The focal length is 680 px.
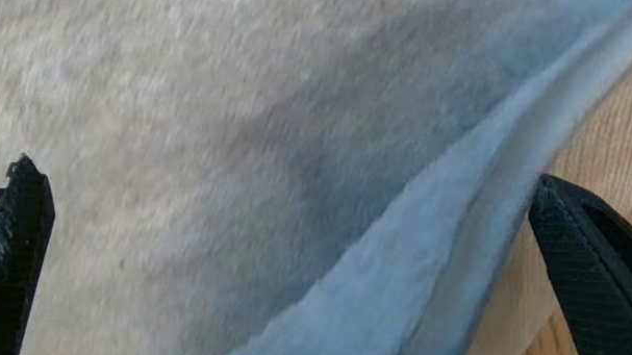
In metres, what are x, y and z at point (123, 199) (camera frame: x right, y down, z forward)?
(-0.093, 0.010, 0.312)

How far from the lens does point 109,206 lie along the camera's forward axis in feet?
1.02

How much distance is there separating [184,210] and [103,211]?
0.04 m

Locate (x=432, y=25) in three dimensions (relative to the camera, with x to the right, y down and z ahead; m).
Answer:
(0.053, -0.071, 0.326)

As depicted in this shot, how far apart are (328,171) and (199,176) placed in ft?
0.21

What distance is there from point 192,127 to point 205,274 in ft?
0.25

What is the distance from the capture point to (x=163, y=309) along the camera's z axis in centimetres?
33.7

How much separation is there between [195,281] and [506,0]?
20.4 centimetres

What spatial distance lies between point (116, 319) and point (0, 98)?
0.408 ft

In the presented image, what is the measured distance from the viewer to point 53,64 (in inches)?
11.22

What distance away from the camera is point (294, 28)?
308 mm

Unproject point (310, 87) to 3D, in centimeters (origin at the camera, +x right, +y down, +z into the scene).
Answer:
(-0.4, -4.2, 31.9)

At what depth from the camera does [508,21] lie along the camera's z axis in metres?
0.34

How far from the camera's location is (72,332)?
32.8 cm

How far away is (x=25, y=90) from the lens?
11.23 inches

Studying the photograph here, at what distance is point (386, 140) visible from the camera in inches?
13.28

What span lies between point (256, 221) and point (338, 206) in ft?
0.14

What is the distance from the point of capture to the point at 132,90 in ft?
0.97
